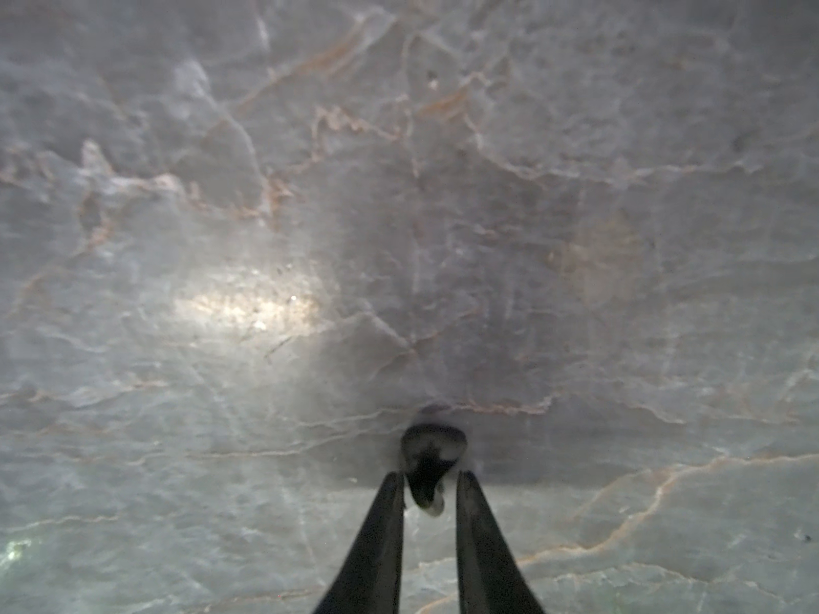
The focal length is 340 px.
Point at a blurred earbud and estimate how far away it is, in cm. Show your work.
Position in the image: (432, 443)
Edge pixels: (412, 497), (441, 425)
Apparent size = √((441 − 412)² + (497 − 425)²) = 78 px
True size ≈ 2.1 cm
Depth = focal length × true size ÷ apparent size = 340 × 2.1 ÷ 78 = 9.2 cm
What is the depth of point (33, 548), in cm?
10.5
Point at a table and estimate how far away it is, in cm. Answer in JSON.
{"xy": [198, 212], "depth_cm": 7.0}
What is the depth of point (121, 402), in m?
0.087
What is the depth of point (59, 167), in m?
0.066
